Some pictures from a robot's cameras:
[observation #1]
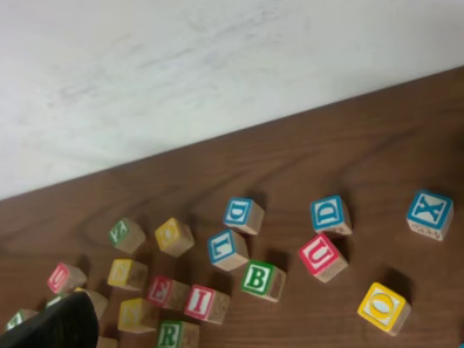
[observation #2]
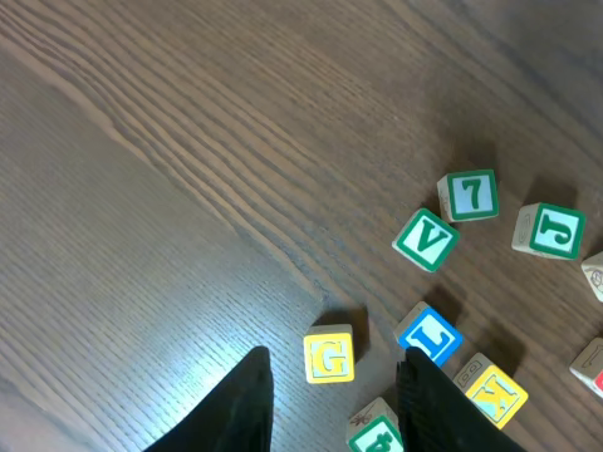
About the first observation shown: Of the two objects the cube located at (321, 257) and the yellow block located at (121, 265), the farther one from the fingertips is the yellow block.
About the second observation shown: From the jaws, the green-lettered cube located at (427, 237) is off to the right as seen in the photo.
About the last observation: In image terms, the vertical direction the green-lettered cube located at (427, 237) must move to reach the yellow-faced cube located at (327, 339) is down.
